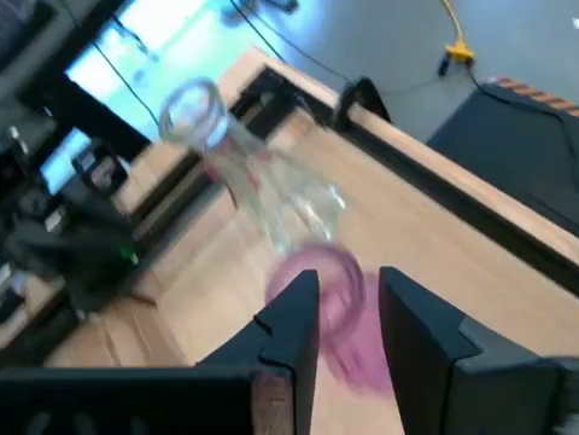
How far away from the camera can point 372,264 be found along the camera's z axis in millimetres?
249

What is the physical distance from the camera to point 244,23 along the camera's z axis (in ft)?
7.418

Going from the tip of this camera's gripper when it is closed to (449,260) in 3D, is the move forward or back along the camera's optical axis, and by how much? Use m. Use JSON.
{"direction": "forward", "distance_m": 0.117}

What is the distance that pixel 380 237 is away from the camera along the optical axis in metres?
0.253

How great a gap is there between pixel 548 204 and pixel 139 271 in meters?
0.704

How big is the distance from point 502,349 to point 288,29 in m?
2.258

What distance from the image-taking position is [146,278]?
0.557 m

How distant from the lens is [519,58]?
1359mm

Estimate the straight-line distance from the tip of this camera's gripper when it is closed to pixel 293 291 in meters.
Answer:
0.026

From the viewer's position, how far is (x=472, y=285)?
0.213 m

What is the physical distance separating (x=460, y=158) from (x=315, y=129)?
1.109 m

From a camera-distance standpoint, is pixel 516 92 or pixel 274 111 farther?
pixel 516 92

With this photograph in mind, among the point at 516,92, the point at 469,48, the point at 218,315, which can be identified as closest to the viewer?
the point at 218,315

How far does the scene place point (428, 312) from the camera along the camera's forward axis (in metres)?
0.075

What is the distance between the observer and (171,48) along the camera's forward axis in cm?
252.4

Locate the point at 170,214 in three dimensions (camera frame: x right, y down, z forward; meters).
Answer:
(-0.171, -0.004, 0.576)

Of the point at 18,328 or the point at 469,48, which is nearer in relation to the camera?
the point at 18,328

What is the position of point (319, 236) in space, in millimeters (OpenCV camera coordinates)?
(21, 13, 273)

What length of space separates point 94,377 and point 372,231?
0.766 ft

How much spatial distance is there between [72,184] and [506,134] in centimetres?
128.5

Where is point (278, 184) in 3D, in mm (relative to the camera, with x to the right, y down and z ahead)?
(-8, -23, 276)

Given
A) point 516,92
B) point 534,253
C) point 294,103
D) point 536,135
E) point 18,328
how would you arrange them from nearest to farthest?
point 534,253
point 294,103
point 18,328
point 536,135
point 516,92

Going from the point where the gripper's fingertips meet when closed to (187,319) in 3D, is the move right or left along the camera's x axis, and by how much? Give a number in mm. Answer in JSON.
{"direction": "left", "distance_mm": 94}

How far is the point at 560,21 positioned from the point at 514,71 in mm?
256

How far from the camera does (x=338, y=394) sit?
0.224 m

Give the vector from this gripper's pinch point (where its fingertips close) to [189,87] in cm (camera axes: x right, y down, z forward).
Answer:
(-6.6, -8.4, 9.0)

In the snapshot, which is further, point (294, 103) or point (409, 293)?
point (294, 103)
